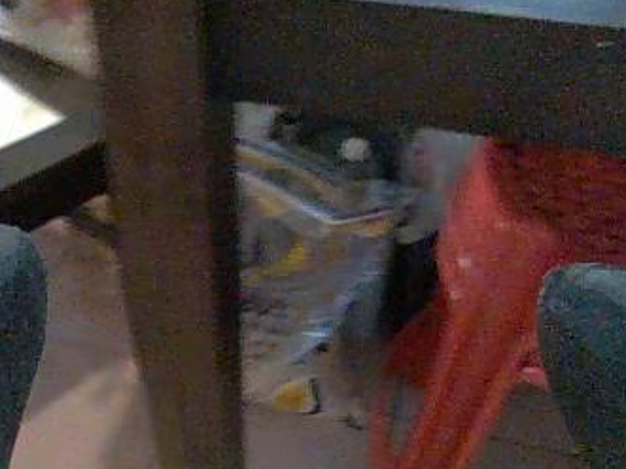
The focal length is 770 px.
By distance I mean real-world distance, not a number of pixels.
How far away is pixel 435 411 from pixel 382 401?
1.032ft

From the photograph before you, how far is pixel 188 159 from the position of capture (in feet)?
1.399

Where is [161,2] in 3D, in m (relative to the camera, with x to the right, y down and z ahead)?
(-0.072, -0.111, 0.362)

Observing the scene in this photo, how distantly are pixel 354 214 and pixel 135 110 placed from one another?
0.423m

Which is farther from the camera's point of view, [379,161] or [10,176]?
[379,161]

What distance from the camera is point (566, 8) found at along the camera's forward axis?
0.296 m

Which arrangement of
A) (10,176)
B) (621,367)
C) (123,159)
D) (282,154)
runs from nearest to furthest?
(621,367), (123,159), (10,176), (282,154)

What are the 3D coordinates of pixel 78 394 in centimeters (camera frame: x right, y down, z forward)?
(-31.5, 21.5, 101.3)

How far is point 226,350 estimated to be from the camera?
567 mm

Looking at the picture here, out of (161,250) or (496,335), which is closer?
(161,250)

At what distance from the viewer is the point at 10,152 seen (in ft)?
2.365

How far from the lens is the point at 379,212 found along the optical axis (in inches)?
32.22

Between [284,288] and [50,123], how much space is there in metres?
0.317

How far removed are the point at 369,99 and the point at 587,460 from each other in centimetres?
30.6

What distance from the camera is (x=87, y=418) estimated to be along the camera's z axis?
98.8 centimetres

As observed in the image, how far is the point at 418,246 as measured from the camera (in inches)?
38.43

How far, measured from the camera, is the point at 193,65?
15.02 inches
